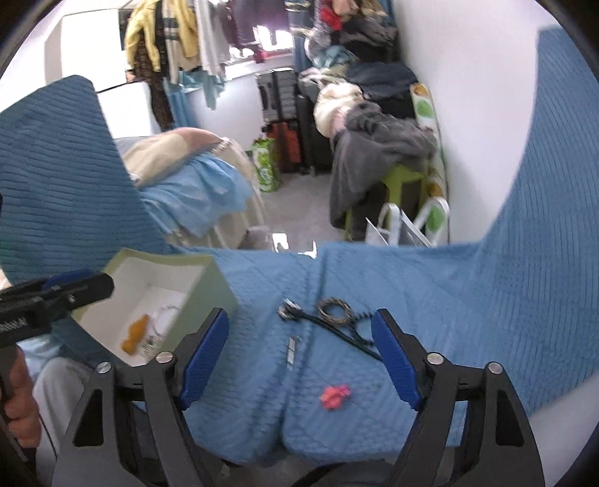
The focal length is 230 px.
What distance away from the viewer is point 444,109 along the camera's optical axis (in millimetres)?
637

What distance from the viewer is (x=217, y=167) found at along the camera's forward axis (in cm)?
68.4

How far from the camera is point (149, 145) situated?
50.6 cm

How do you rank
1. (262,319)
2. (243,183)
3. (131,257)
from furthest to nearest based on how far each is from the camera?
(243,183) > (131,257) > (262,319)

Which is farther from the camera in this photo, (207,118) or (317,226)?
(207,118)

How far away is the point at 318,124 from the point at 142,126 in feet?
6.394

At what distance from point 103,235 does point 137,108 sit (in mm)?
2348

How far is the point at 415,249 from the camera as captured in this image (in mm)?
403

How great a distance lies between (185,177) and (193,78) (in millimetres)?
1539

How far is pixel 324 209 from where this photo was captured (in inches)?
51.98

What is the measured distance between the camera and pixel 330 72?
3.667ft

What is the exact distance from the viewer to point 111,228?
34.9 centimetres

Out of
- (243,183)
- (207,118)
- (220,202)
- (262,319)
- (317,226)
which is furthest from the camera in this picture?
(207,118)

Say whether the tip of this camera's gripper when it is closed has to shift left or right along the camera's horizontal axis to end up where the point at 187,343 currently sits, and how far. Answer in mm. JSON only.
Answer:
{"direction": "left", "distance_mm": 45}

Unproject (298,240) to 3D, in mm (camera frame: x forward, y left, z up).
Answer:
(1149, -4, 45)

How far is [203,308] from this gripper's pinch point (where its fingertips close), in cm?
18.9

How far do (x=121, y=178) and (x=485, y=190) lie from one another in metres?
0.915

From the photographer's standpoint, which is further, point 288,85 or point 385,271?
point 288,85

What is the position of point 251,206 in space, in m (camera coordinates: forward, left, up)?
(0.997, 0.204, 0.190)

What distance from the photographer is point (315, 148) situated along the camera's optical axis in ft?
4.968

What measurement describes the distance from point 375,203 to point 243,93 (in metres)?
1.843

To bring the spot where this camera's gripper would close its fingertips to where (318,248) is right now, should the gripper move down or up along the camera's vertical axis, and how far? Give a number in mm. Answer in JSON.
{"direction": "up", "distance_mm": 39}

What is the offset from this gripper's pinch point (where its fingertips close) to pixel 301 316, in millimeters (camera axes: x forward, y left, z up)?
(189, -5, -58)

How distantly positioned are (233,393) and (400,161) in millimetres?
725

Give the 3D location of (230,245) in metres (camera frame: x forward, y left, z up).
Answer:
(0.888, 0.265, 0.017)

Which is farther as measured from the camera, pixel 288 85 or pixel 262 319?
pixel 288 85

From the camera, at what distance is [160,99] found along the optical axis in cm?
123.5
